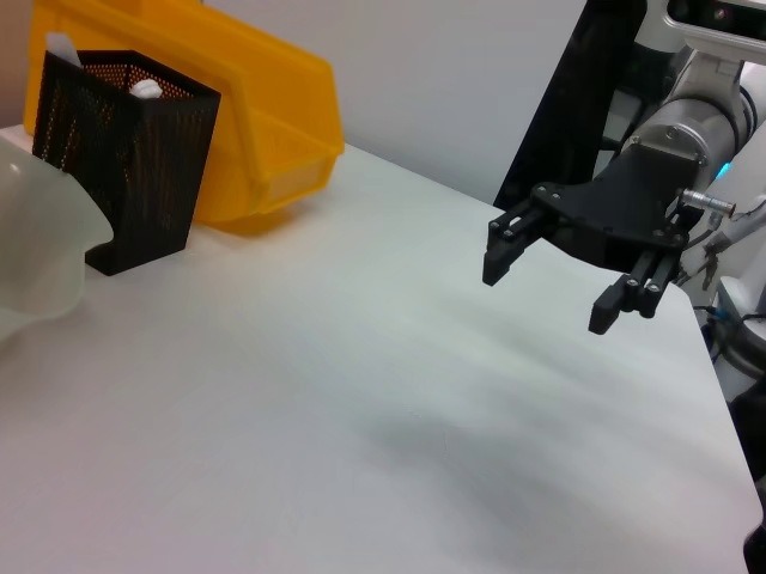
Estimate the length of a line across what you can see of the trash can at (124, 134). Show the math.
Actual size ≈ 14.5 cm
Edge pixels: (105, 274), (136, 52)
Size in pixels = sqrt((136 - 105)^2 + (274 - 52)^2) = 224 px
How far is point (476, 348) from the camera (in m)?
0.51
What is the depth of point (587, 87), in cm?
189.7
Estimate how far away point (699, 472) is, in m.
0.47
